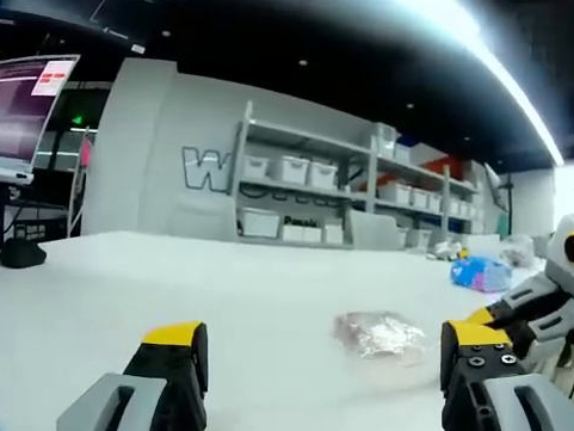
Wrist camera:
measured depth of the spot at (425, 92): 3.0 meters.
lens-to-spot at (257, 8) distance: 2.0 meters.
the spot at (510, 156) depth: 3.9 meters.
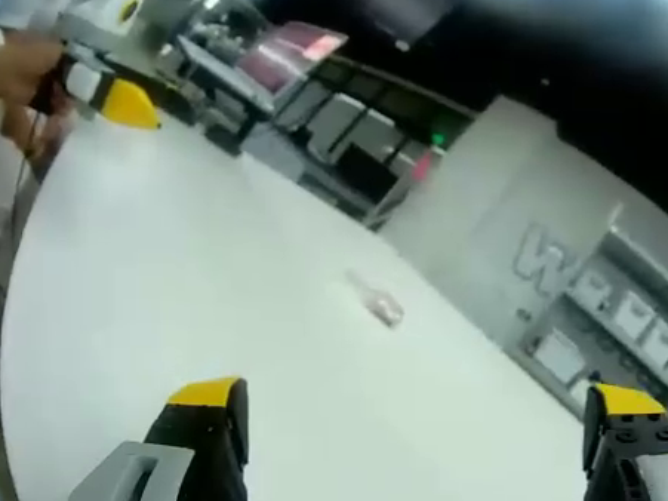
measured depth of the spot at (547, 417): 0.6 meters.
lens-to-spot at (565, 344) distance: 2.0 meters.
the spot at (335, 325) depth: 0.4 meters.
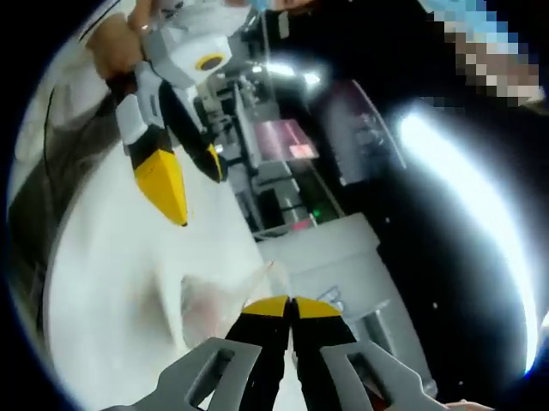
measured depth of the spot at (325, 266): 3.1 meters.
lens-to-spot at (248, 93) distance: 3.8 meters.
the spot at (409, 331) depth: 2.2 meters.
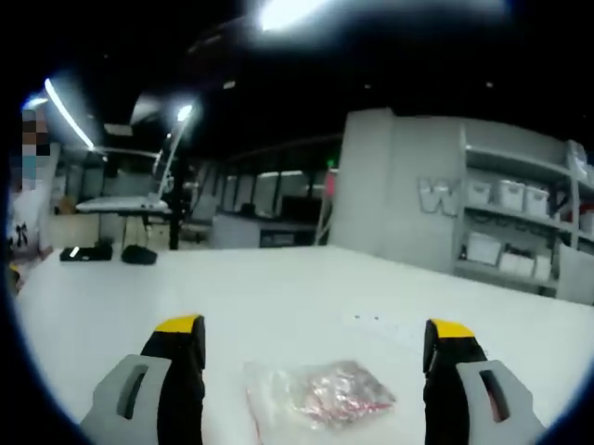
measured depth of the spot at (161, 267): 0.3 meters.
lens-to-spot at (342, 290) distance: 0.4 meters.
the spot at (391, 117) depth: 2.5 meters.
